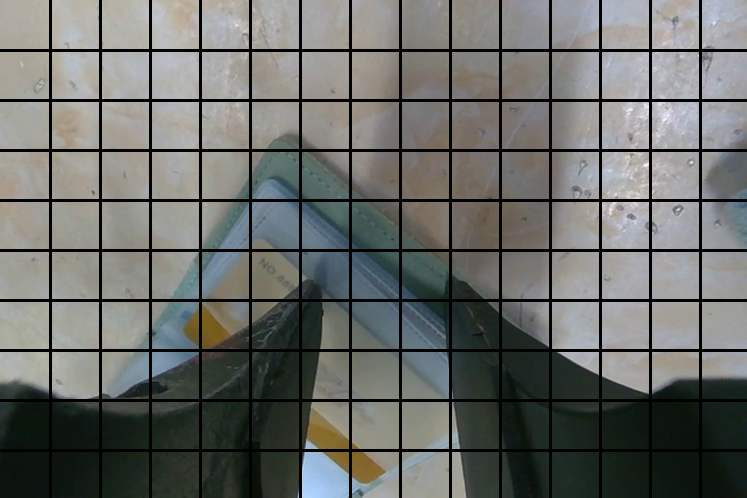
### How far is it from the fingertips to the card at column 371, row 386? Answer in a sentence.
Distance is 0.040 meters.

